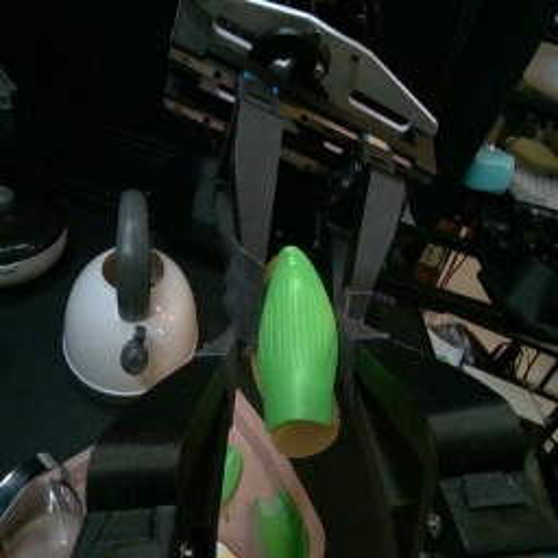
**Question:** What is the depth value of the point at <513, 458>?
A. 7 centimetres
B. 4 centimetres
**Answer:** A

**Question:** How far into the scene is the point at <467, 423>, counting from the camera?
A. 12 centimetres
B. 7 centimetres
**Answer:** B

**Question:** What depth would a depth sensor at the camera report for the point at <461, 471>?
A. 14 centimetres
B. 58 centimetres
C. 7 centimetres
D. 29 centimetres
**Answer:** C

**Question:** From this vantage point, how far off is the point at <443, 437>?
A. 1 centimetre
B. 7 centimetres
C. 2 centimetres
D. 4 centimetres
**Answer:** B

